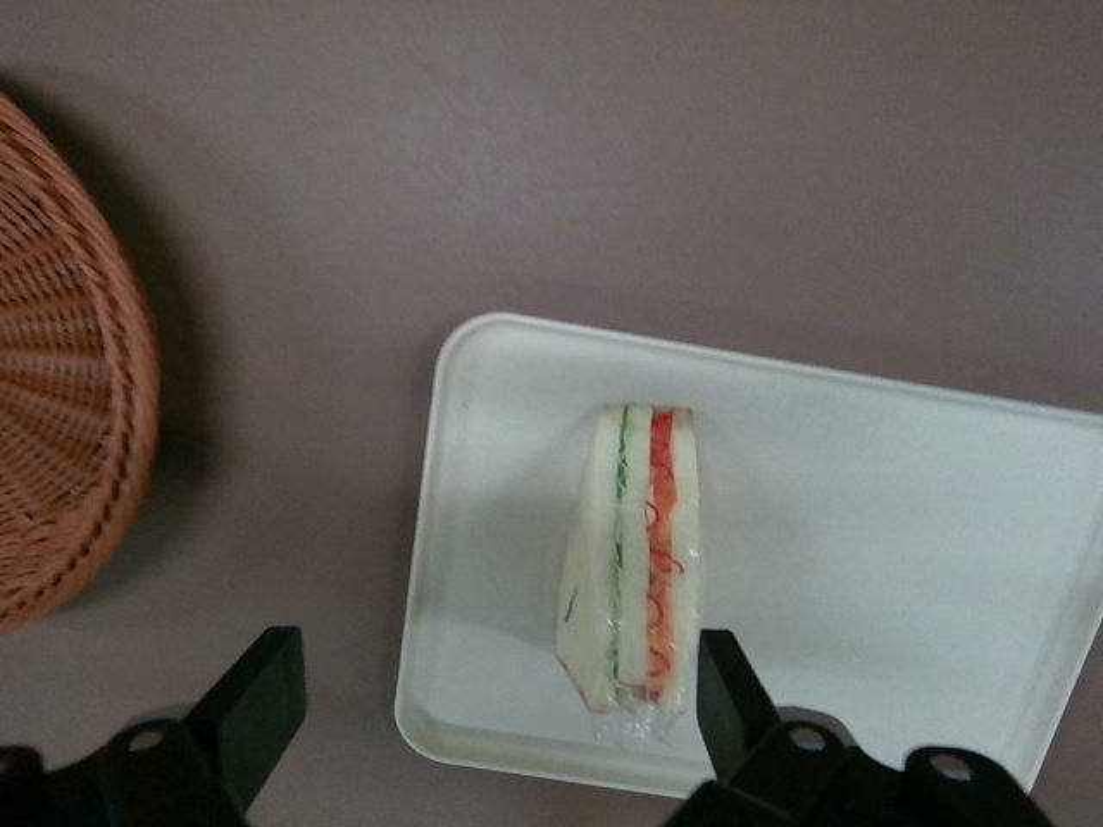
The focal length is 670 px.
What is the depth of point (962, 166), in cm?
31.9
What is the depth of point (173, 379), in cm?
34.9
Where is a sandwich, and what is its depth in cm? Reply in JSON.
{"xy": [638, 552], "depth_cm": 30.3}
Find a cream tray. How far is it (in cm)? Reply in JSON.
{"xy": [862, 519], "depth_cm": 36.2}
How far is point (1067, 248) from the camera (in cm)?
32.8
